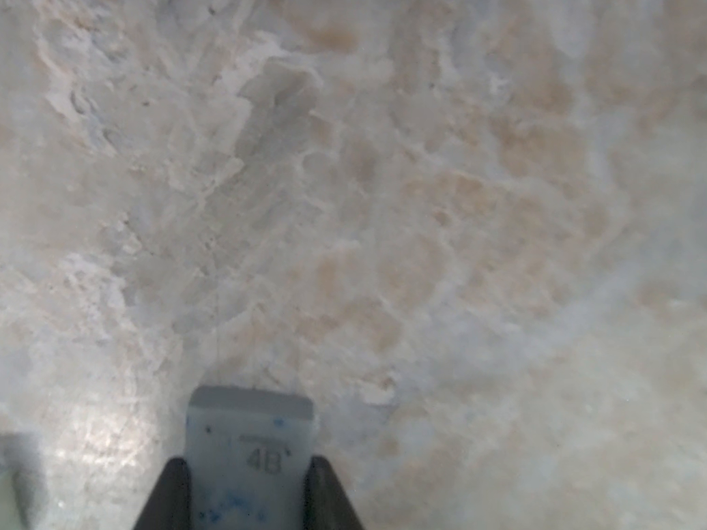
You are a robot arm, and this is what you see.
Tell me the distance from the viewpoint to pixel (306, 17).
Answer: 85 millimetres
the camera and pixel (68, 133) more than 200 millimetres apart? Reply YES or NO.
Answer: NO
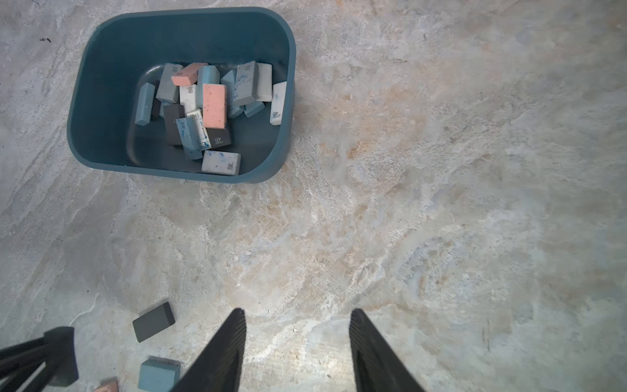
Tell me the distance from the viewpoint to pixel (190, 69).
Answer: 268 millimetres
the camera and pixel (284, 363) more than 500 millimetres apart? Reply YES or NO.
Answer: NO
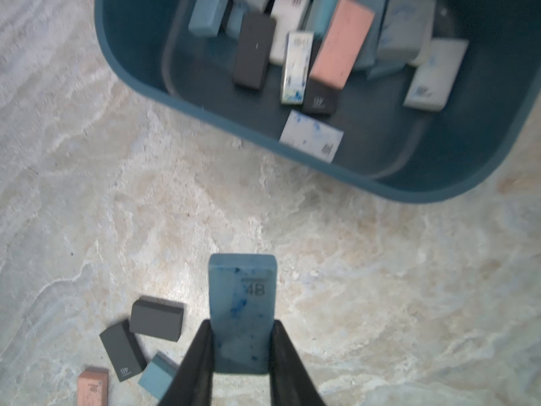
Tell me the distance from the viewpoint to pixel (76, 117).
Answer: 189 millimetres
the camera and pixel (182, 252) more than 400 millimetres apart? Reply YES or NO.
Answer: NO
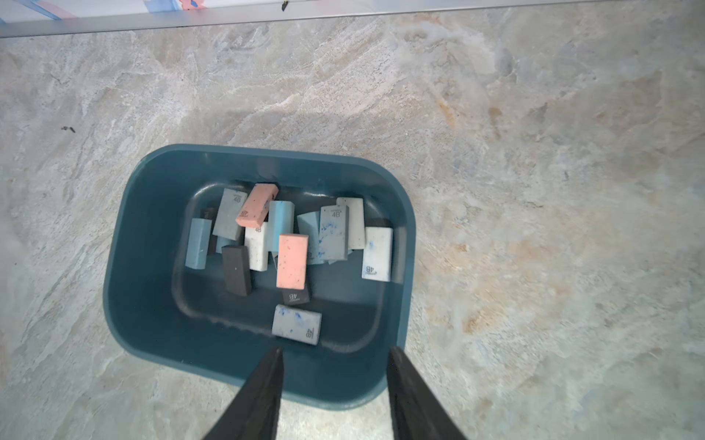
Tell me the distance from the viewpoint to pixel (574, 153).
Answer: 218 millimetres
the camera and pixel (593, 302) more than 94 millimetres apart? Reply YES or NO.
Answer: YES
